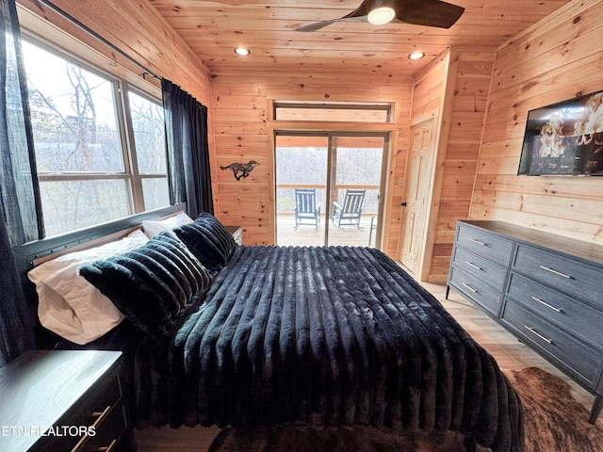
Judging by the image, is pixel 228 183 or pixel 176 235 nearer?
pixel 176 235

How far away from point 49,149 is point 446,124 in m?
3.29

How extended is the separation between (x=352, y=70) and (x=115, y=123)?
273 cm

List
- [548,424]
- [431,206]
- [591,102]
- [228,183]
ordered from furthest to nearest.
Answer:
1. [228,183]
2. [431,206]
3. [591,102]
4. [548,424]

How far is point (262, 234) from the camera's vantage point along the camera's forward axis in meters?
3.62

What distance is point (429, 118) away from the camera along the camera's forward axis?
281cm

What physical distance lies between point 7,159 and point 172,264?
2.44ft

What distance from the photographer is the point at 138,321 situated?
105 cm

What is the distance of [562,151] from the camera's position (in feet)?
5.94

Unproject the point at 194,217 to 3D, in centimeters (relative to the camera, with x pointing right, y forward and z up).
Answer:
(-114, 254, 10)

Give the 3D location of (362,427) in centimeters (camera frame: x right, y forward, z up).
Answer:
(33, 128, -108)

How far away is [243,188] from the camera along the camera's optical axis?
3463mm

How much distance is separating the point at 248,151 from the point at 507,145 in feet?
9.69

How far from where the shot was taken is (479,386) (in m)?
1.01

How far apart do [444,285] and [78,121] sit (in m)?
3.67

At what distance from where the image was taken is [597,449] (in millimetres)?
1173

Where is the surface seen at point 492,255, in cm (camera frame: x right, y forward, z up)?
(156, 196, -24)

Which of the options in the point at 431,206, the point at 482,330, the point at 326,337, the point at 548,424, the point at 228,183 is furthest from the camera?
the point at 228,183

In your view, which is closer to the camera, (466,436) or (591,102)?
(466,436)

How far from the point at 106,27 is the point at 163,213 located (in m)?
1.27

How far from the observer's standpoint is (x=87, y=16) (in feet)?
4.42

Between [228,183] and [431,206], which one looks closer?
[431,206]

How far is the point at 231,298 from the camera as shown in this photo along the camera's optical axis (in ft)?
4.41
